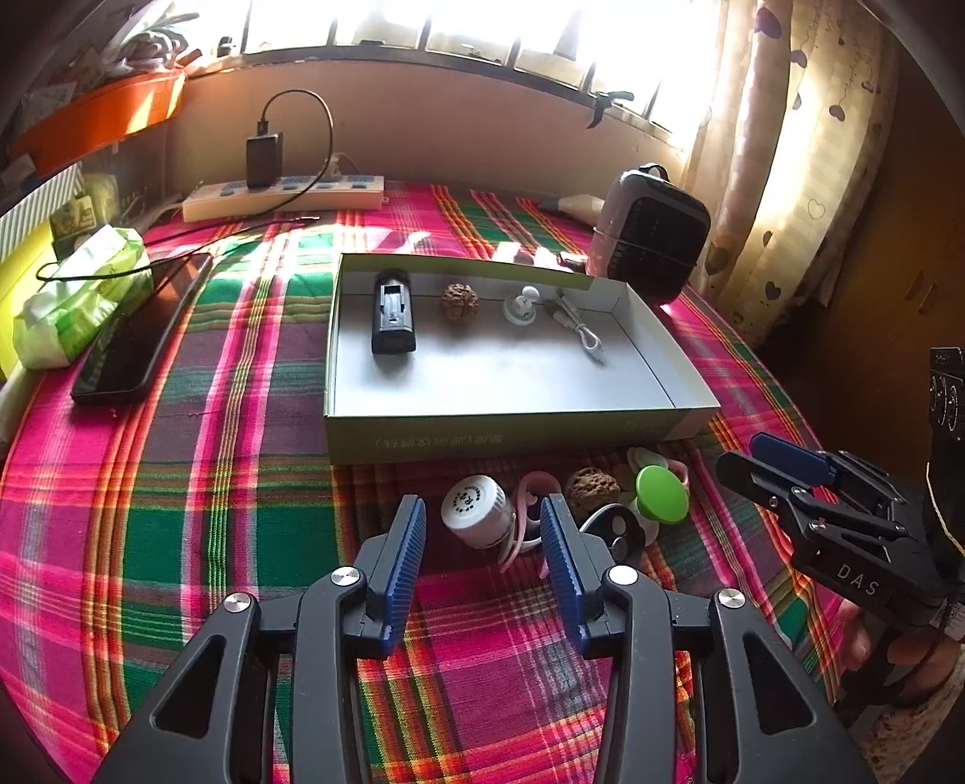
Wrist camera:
Q: Determine whether the walnut at (x=460, y=303) is narrower than 0.051 m.
A) No
B) Yes
A: B
Q: camera to the walnut at (x=460, y=303) distance pls
A) 0.050 m
B) 0.141 m
C) 0.084 m
D) 0.238 m
A: D
Q: Estimate the true distance between the shallow white cardboard box at (x=480, y=388) and the walnut at (x=460, y=303).
A) 0.041 m
B) 0.140 m
C) 0.061 m
D) 0.093 m
A: C
